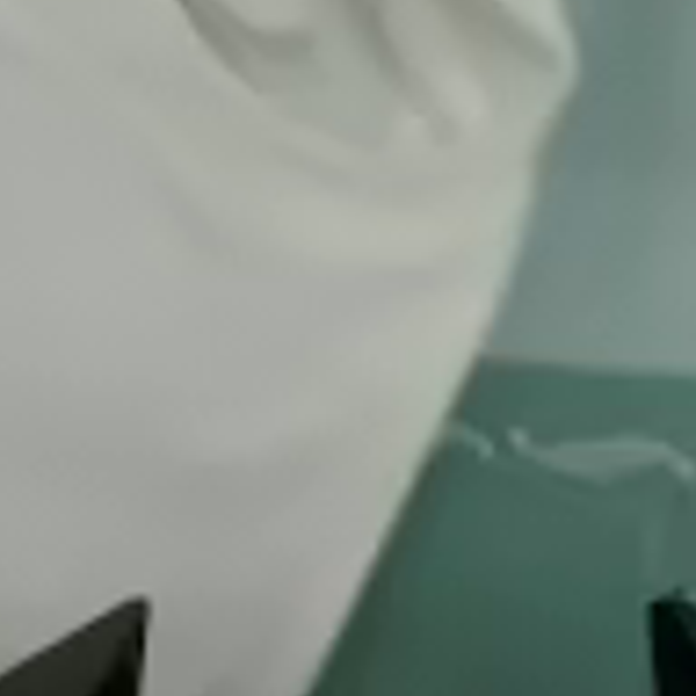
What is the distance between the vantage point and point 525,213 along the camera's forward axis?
28.7cm

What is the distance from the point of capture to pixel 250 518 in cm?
34.0

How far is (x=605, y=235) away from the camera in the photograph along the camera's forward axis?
0.29 meters

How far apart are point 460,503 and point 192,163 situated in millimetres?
90

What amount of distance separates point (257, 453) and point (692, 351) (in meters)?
0.09

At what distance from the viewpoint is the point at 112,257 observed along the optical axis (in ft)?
1.01

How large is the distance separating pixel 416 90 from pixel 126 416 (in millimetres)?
96

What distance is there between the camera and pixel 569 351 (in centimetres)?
30.4

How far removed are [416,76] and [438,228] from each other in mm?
30

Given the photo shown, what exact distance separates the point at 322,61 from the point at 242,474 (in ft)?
0.31

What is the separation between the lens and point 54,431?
33.4 cm

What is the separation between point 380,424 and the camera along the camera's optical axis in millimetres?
319

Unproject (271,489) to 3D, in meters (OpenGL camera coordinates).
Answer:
(-0.015, -0.028, -0.334)

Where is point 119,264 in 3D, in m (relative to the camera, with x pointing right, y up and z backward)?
(-0.042, 0.015, -0.308)

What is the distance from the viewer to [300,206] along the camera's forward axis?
0.29 meters

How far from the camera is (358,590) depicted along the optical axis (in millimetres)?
352

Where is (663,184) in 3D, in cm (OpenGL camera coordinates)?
(5.3, 2.8, -27.9)

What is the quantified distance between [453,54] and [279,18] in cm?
2.9
